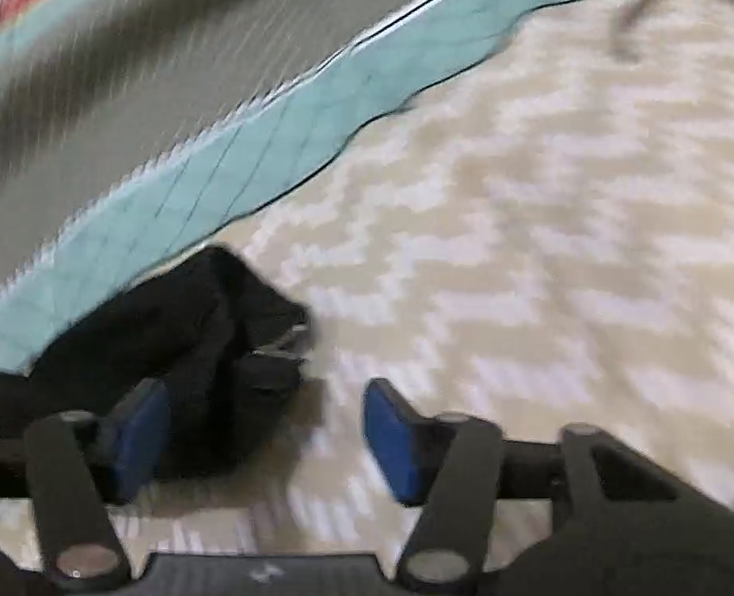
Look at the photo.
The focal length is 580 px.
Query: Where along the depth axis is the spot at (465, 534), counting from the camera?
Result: Approximately 6.6 centimeters
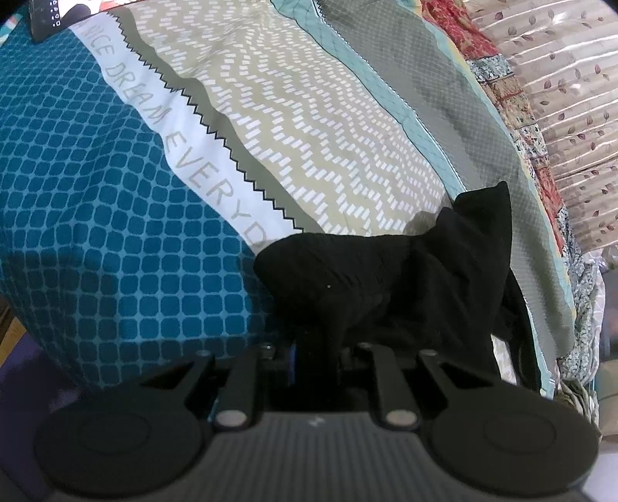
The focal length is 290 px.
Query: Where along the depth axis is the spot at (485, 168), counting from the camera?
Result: Approximately 54.1 centimeters
